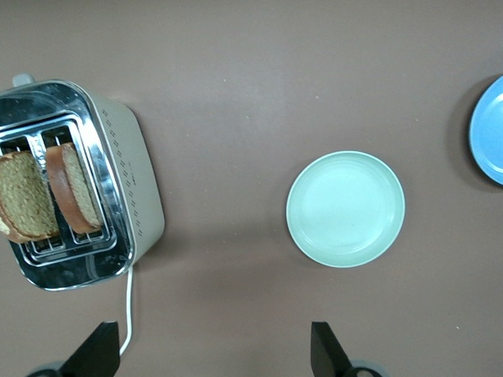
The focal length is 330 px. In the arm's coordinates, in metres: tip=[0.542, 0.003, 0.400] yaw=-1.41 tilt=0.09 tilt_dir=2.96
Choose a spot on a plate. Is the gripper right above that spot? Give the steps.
Plate: pixel (345, 203)
Where the gripper would land: (238, 199)
Error right in the picture ~ 0.185 m
Error up in the picture ~ -0.009 m
Picture right, in the arm's axes = (cos(yaw), sin(yaw)) = (cos(-1.41), sin(-1.41)) = (0.160, -0.987)
Picture up, in the arm's axes = (-sin(yaw), cos(yaw)) = (0.987, 0.160)
Move = error right * picture right + error up * picture up = 0.185 * (0.160, -0.987) + (-0.009) * (0.987, 0.160) = (0.021, -0.184) m
Target = tip + move = (0.542, 0.003) + (0.021, -0.184) = (0.563, -0.181) m
Length of the move = sqrt(0.021**2 + (-0.184)**2) = 0.185 m
Lined up (within 0.02 m)? 0.185 >= 0.02, so no
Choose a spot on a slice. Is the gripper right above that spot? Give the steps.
Slice: pixel (13, 188)
Where the gripper would land: (238, 199)
Error right in the picture ~ -0.248 m
Error up in the picture ~ 0.049 m
Picture right, in the arm's axes = (cos(yaw), sin(yaw)) = (cos(-1.41), sin(-1.41)) = (0.160, -0.987)
Picture up, in the arm's axes = (-sin(yaw), cos(yaw)) = (0.987, 0.160)
Move = error right * picture right + error up * picture up = -0.248 * (0.160, -0.987) + 0.049 * (0.987, 0.160) = (0.009, 0.253) m
Target = tip + move = (0.542, 0.003) + (0.009, 0.253) = (0.551, 0.256) m
Length of the move = sqrt(0.009**2 + 0.253**2) = 0.253 m
Lined up (within 0.02 m)? 0.253 >= 0.02, so no
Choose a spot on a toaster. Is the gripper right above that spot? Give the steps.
Toaster: pixel (34, 117)
Where the gripper would land: (238, 199)
Error right in the picture ~ -0.229 m
Error up in the picture ~ 0.129 m
Picture right, in the arm's axes = (cos(yaw), sin(yaw)) = (cos(-1.41), sin(-1.41)) = (0.160, -0.987)
Picture up, in the arm's axes = (-sin(yaw), cos(yaw)) = (0.987, 0.160)
Move = error right * picture right + error up * picture up = -0.229 * (0.160, -0.987) + 0.129 * (0.987, 0.160) = (0.091, 0.247) m
Target = tip + move = (0.542, 0.003) + (0.091, 0.247) = (0.633, 0.250) m
Length of the move = sqrt(0.091**2 + 0.247**2) = 0.263 m
Lined up (within 0.02 m)? 0.263 >= 0.02, so no
